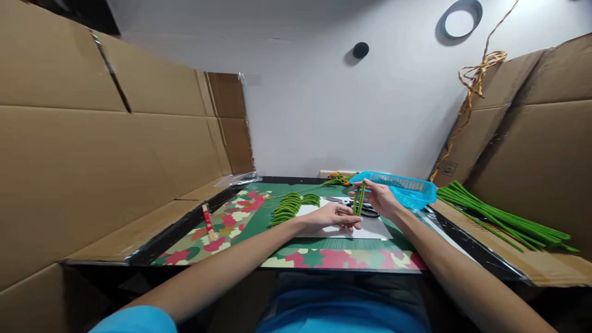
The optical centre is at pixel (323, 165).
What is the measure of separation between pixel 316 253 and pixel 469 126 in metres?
0.737

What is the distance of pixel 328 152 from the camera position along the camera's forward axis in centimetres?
70.3

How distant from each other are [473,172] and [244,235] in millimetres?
764

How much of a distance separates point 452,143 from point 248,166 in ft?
2.999

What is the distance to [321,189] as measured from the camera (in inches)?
23.95

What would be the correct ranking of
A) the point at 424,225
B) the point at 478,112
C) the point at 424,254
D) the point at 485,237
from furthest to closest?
1. the point at 478,112
2. the point at 485,237
3. the point at 424,225
4. the point at 424,254

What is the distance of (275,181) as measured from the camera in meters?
0.683

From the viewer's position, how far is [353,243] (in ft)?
1.113

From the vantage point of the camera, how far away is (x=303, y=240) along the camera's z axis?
337 mm

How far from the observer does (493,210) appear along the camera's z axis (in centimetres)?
44.6

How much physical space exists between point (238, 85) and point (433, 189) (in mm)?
877

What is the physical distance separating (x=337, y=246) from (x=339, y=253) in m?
0.022

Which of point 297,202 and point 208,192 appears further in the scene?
point 208,192

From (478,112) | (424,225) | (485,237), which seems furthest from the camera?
(478,112)

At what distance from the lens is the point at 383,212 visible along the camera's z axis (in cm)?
38.7

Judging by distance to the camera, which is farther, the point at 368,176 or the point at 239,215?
the point at 368,176

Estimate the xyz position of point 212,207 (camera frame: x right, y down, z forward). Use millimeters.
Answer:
(-345, 172, 461)

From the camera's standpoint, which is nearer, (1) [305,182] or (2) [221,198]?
(2) [221,198]

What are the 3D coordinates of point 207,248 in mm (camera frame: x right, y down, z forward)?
(-244, 233, 313)

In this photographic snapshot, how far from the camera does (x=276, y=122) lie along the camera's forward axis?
639 mm

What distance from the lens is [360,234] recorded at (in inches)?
14.28

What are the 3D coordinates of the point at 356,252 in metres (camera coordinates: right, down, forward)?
(0.069, 0.244, 0.312)

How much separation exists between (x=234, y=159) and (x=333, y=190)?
49.7 centimetres
